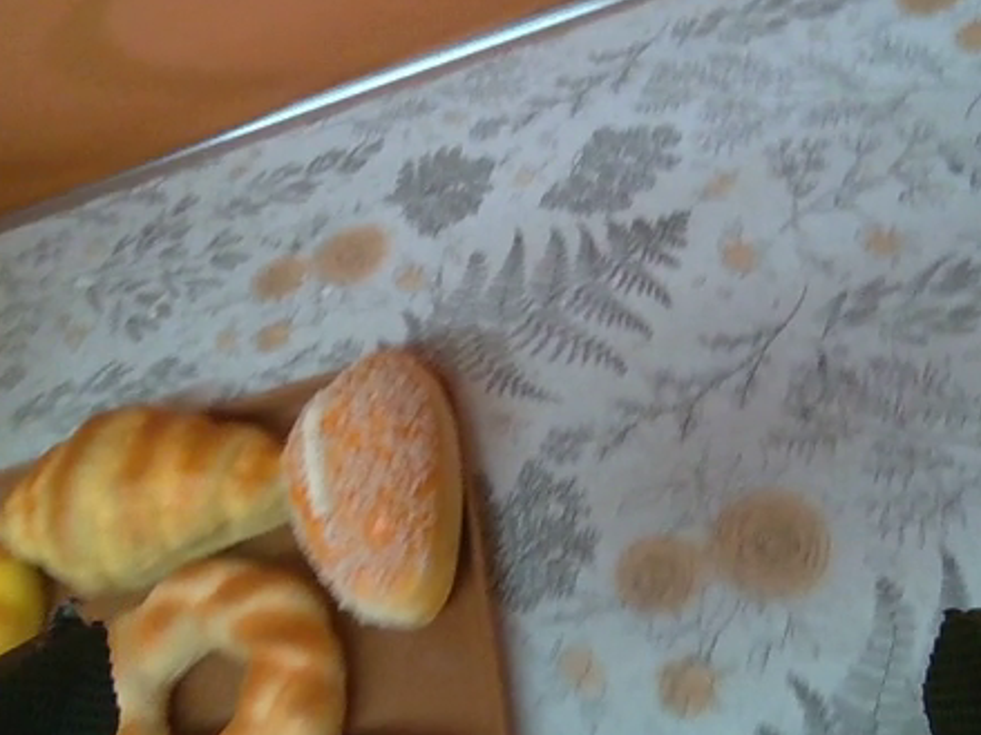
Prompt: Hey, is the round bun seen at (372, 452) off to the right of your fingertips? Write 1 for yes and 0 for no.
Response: 0

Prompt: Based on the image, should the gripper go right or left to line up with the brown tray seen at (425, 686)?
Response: Left.

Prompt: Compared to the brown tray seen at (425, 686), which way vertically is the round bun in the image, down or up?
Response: Up.

